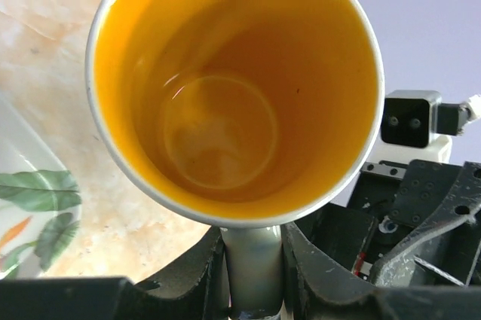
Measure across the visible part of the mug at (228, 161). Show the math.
Physical size ≈ 6.8 cm
Edge pixels: (115, 161), (363, 161)
Size in the image = 363 − 115 = 248 px
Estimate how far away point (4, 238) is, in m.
0.228
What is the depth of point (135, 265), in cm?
33.1
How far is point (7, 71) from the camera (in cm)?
24.6
